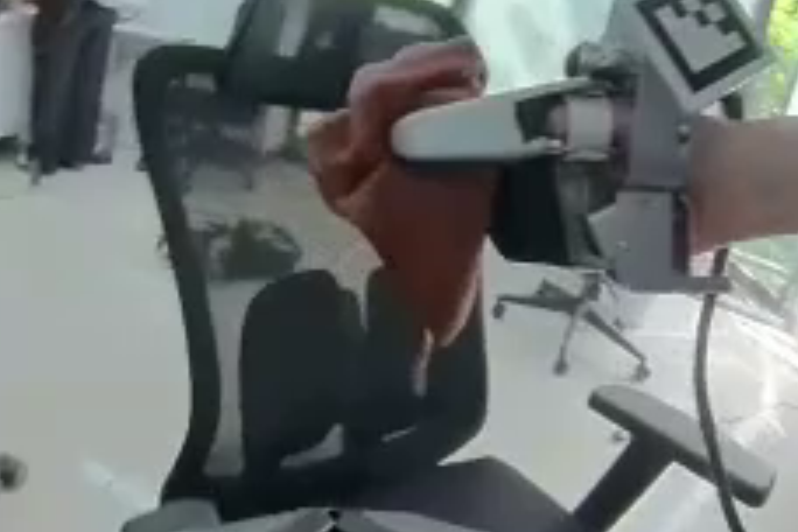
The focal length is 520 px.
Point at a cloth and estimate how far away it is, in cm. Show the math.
Pixel: (425, 222)
Edges: (331, 204), (494, 188)
Size in the image = √((494 - 331)² + (204 - 188)²) = 164 px
Real size ≈ 8.3 cm
Distance from the camera = focal length × real size / size in the image = 520 × 8.3 / 164 = 26.3 cm
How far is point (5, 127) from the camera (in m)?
2.445
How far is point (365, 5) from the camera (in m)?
0.626
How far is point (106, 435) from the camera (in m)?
1.164
